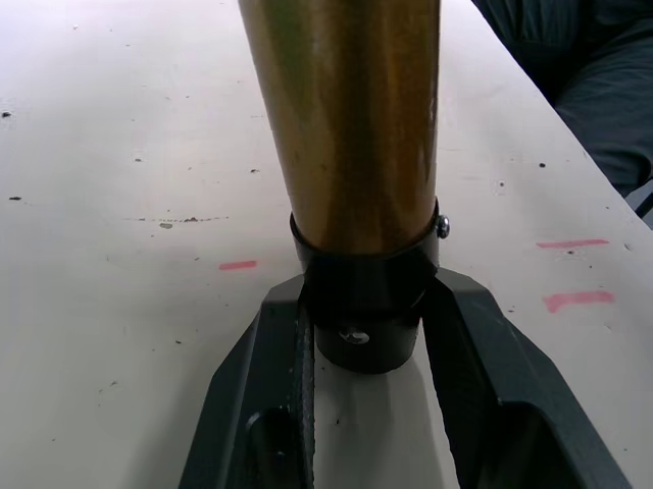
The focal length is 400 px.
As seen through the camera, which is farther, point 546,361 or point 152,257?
point 152,257

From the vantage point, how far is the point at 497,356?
62 mm

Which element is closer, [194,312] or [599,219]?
[194,312]

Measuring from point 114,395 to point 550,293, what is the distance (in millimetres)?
123

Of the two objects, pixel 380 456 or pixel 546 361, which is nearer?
pixel 546 361

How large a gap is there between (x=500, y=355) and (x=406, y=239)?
2.4 centimetres

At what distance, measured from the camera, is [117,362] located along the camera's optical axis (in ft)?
0.341

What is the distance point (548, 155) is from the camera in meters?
0.163

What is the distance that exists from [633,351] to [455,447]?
0.069m

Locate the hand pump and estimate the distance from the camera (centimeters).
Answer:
[347, 123], 5.7 centimeters

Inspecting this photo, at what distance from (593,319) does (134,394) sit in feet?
0.411

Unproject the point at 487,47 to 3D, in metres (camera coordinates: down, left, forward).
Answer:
(-0.108, -0.089, 0.221)

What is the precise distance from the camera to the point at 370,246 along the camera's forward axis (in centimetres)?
6.9

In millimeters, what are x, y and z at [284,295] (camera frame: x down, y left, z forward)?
(10, 8, 78)

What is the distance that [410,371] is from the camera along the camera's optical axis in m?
0.102

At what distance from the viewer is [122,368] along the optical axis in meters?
0.103

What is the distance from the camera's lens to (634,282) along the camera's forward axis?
4.78 inches

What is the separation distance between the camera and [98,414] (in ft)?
0.313
